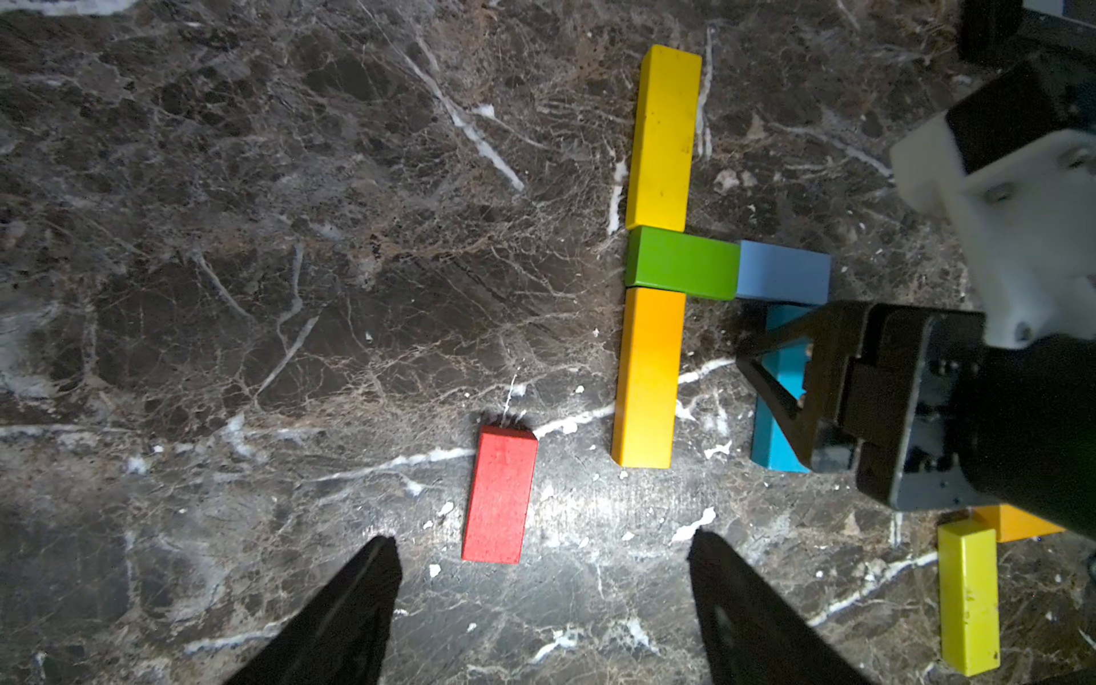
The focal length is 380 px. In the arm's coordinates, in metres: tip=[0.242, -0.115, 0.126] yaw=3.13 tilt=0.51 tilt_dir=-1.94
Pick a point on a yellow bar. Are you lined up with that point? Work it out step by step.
Yellow bar: at (663, 136)
Where the gripper would land: (500, 441)
Error right in the picture: about 0.087 m
Error up in the picture: about 0.150 m
Picture right, in the arm's axes = (cos(yaw), sin(yaw)) = (cos(3.13), sin(3.13)) = (-1.000, 0.012)
Picture up, in the arm's axes = (-sin(yaw), cos(yaw)) = (-0.012, -1.000)
Move = error right * picture right + error up * picture up = 0.087 * (-1.000, 0.012) + 0.150 * (-0.012, -1.000) = (-0.089, -0.149) m
New position = tip + move = (0.242, -0.115) + (-0.089, -0.149) = (0.153, -0.264) m
Distance to move = sqrt((-0.089)^2 + (-0.149)^2) = 0.174 m
Lined up (within 0.02 m)? 0.174 >= 0.02, so no
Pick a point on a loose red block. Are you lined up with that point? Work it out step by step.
Loose red block: at (501, 495)
Where the gripper would land: (500, 441)
Error right in the picture: about 0.001 m
Error up in the picture: about -0.025 m
Picture right, in the arm's axes = (cos(yaw), sin(yaw)) = (cos(3.13), sin(3.13)) = (-1.000, 0.012)
Picture up, in the arm's axes = (-sin(yaw), cos(yaw)) = (-0.012, -1.000)
Move = error right * picture right + error up * picture up = 0.001 * (-1.000, 0.012) + (-0.025) * (-0.012, -1.000) = (-0.001, 0.025) m
New position = tip + move = (0.242, -0.115) + (-0.001, 0.025) = (0.241, -0.090) m
Distance to move = sqrt((-0.001)^2 + 0.025^2) = 0.025 m
Lined up (within 0.02 m)? 0.025 >= 0.02, so no
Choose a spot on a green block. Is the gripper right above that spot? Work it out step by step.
Green block: at (681, 264)
Where the gripper would land: (500, 441)
Error right in the picture: about 0.098 m
Error up in the picture: about 0.086 m
Picture right, in the arm's axes = (cos(yaw), sin(yaw)) = (cos(3.13), sin(3.13)) = (-1.000, 0.012)
Picture up, in the arm's axes = (-sin(yaw), cos(yaw)) = (-0.012, -1.000)
Move = error right * picture right + error up * picture up = 0.098 * (-1.000, 0.012) + 0.086 * (-0.012, -1.000) = (-0.099, -0.085) m
New position = tip + move = (0.242, -0.115) + (-0.099, -0.085) = (0.143, -0.200) m
Distance to move = sqrt((-0.099)^2 + (-0.085)^2) = 0.130 m
Lined up (within 0.02 m)? 0.130 >= 0.02, so no
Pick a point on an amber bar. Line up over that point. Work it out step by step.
Amber bar: at (645, 378)
Where the gripper would land: (500, 441)
Error right in the picture: about 0.078 m
Error up in the picture: about 0.029 m
Picture right, in the arm's axes = (cos(yaw), sin(yaw)) = (cos(3.13), sin(3.13)) = (-1.000, 0.012)
Picture up, in the arm's axes = (-sin(yaw), cos(yaw)) = (-0.012, -1.000)
Move = error right * picture right + error up * picture up = 0.078 * (-1.000, 0.012) + 0.029 * (-0.012, -1.000) = (-0.078, -0.028) m
New position = tip + move = (0.242, -0.115) + (-0.078, -0.028) = (0.164, -0.143) m
Distance to move = sqrt((-0.078)^2 + (-0.028)^2) = 0.083 m
Already lined up (within 0.02 m)? 0.083 >= 0.02, so no
